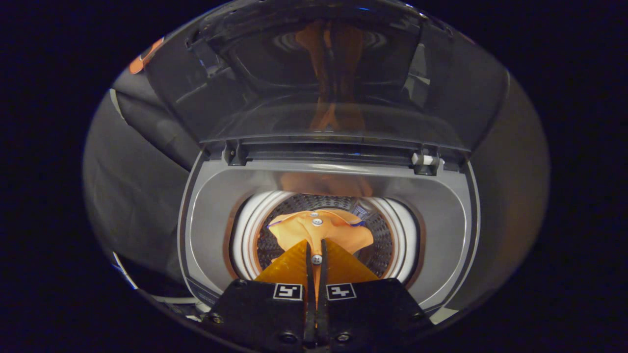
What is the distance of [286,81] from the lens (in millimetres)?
98

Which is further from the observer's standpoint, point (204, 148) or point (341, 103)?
point (204, 148)

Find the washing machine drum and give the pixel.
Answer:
[380,240]

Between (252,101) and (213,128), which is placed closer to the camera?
(252,101)

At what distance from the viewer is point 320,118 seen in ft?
0.44

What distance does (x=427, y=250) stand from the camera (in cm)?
13.4

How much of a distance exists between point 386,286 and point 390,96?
148mm

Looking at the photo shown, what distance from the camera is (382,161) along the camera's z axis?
157 mm

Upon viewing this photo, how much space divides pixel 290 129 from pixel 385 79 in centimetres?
10.4

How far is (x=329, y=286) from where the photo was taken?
65 mm

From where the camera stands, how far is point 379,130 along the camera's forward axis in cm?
13.4

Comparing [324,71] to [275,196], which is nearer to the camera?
[324,71]

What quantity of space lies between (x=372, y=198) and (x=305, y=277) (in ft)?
0.50

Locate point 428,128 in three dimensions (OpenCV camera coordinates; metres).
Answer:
(0.105, -0.056, 0.117)

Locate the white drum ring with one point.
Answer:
(245, 235)

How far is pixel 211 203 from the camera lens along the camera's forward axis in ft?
0.58

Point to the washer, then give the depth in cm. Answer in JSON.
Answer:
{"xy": [208, 220], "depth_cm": 16.8}

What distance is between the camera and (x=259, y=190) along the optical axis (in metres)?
0.22

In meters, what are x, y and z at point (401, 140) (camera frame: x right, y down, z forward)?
(0.082, -0.043, 0.138)

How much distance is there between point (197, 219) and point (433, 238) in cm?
29.3
